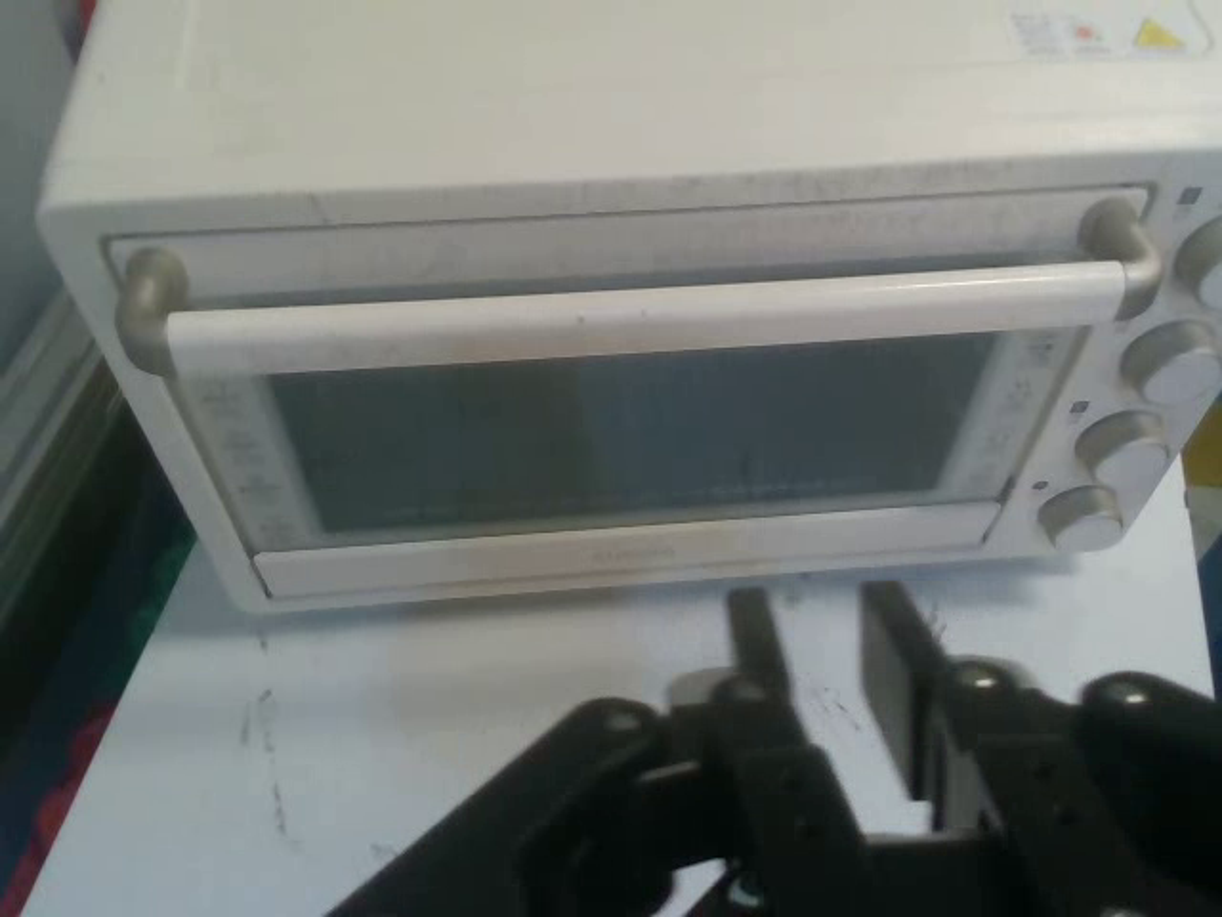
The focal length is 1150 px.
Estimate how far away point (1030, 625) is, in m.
0.666
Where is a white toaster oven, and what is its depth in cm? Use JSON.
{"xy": [884, 186], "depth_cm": 43.5}
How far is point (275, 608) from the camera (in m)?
0.636
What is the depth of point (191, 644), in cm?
65.8
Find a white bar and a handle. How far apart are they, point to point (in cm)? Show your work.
White bar: pixel (592, 553), depth ≈ 63.9 cm
Handle: pixel (167, 339), depth ≈ 39.4 cm
Gap across the image ≈ 16.8 cm
Depth gap = 63.9 − 39.4 = 24.5 cm
Straight-line distance = √(gap across the image² + depth gap²) = √(16.8² + 24.5²) = 29.7 cm
